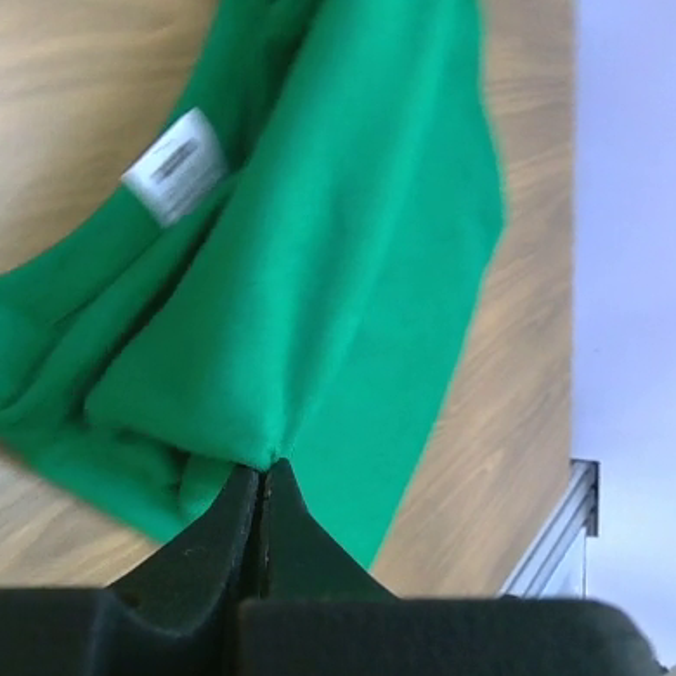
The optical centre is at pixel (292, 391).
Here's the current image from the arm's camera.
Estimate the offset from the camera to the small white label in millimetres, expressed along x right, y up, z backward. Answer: (-38, 71, -221)
